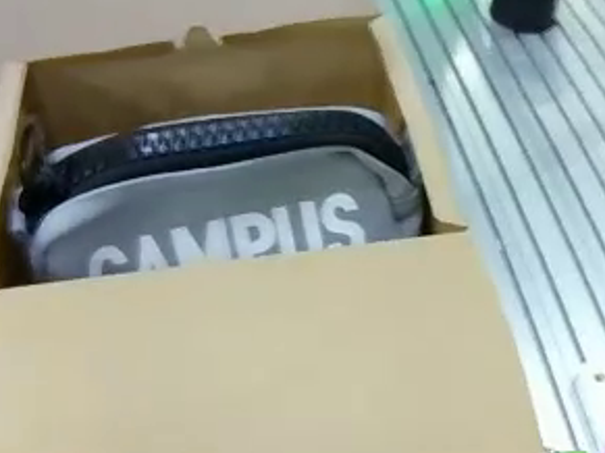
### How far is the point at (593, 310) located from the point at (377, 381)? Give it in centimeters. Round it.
35

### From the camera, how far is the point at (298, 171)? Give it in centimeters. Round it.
39

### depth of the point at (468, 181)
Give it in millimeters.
676

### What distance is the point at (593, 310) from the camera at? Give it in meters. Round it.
0.58

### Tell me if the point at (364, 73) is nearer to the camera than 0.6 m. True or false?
true

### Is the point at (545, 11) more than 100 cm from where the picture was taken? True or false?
false

